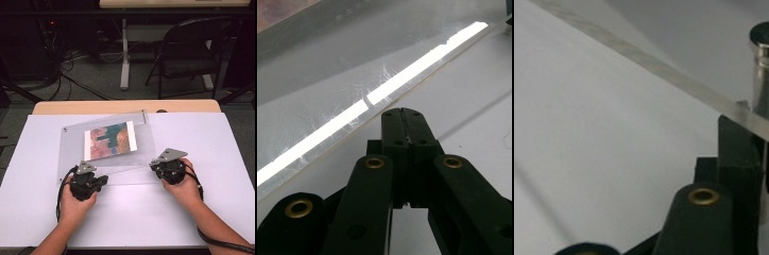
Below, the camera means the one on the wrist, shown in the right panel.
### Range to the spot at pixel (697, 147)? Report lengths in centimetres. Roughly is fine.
It's 13 cm away.

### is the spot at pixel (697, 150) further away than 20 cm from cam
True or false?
False

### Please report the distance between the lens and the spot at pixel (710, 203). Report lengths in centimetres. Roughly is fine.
I'd estimate 7 cm.

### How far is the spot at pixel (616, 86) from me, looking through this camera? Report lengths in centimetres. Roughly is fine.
The depth is 15 cm.

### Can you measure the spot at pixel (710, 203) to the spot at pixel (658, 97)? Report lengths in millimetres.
Just about 82 mm.

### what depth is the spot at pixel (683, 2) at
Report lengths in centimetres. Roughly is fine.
It's roughly 17 cm from the lens.

